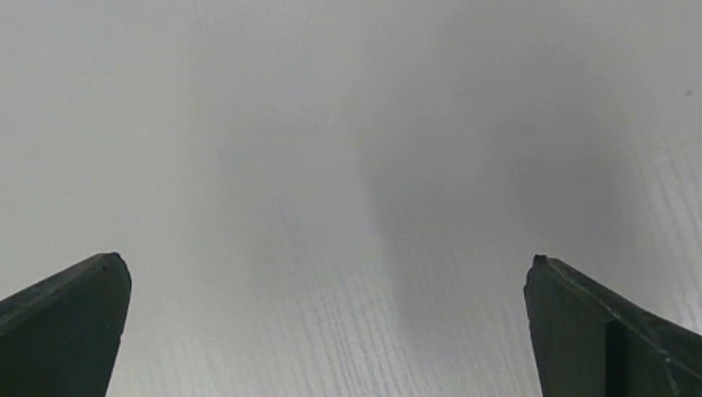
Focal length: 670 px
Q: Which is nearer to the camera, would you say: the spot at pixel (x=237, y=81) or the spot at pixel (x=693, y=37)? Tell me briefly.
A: The closer one is the spot at pixel (x=693, y=37).
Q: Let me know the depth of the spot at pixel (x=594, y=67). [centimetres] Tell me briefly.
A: Its depth is about 20.6 cm.
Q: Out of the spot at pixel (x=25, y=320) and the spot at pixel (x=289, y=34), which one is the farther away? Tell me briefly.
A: The more distant is the spot at pixel (x=289, y=34).
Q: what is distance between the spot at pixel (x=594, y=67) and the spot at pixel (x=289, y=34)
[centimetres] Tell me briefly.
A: The distance is about 10.7 cm.
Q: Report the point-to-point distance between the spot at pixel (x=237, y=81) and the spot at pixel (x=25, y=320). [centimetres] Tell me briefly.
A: I get 15.9 cm.
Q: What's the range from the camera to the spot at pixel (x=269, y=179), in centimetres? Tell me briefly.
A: It's about 24.3 cm away.
